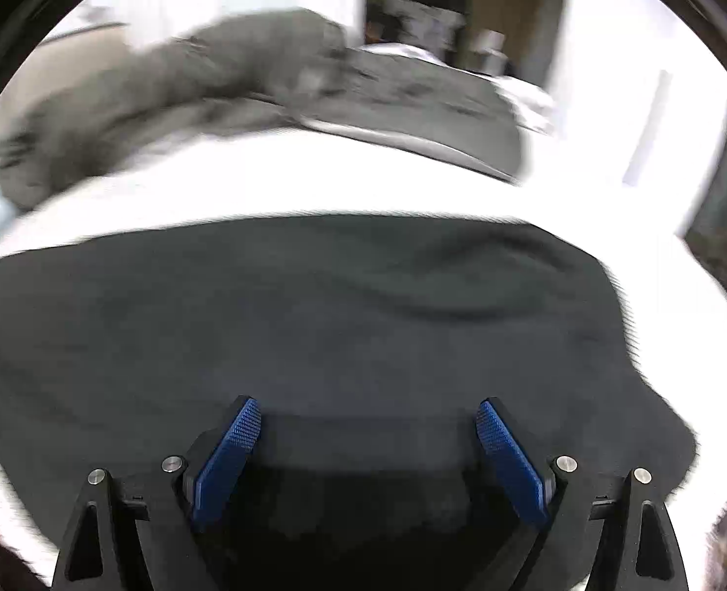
**Identify the one closer to the camera: the point at column 286, row 553 or the point at column 548, row 86. Return JSON.**
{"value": "point at column 286, row 553"}

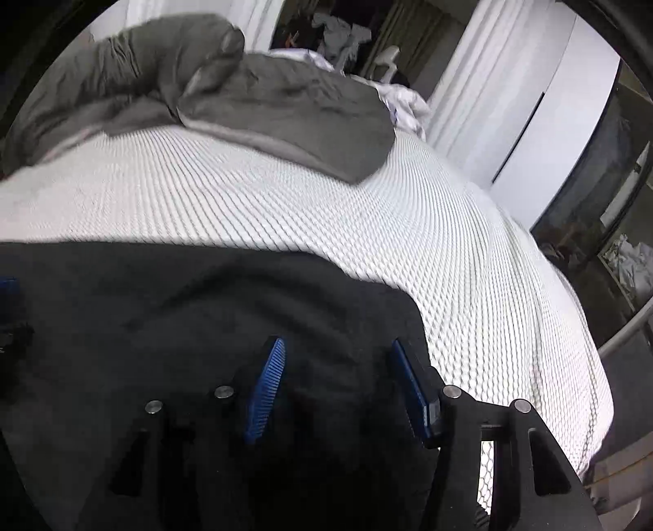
**Identify the one closer to the camera: the point at column 457, row 140 or the point at column 155, row 116. Return JSON.**
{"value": "point at column 155, row 116"}

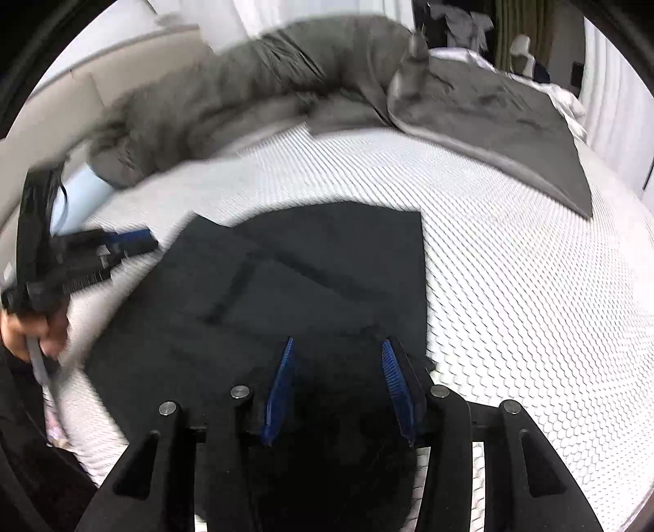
**Identify the one closer to the camera: the point at column 398, row 70 or the point at column 277, row 86. Return JSON.**
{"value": "point at column 398, row 70"}

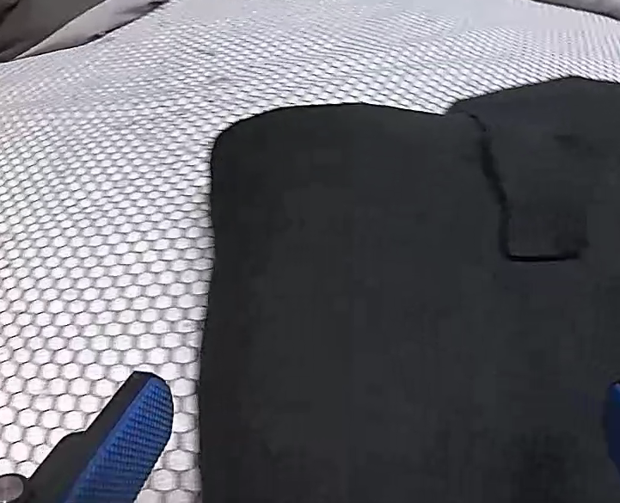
**Identify the one closer to the camera: the point at column 354, row 487 or the point at column 150, row 495. Return JSON.**
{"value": "point at column 354, row 487"}

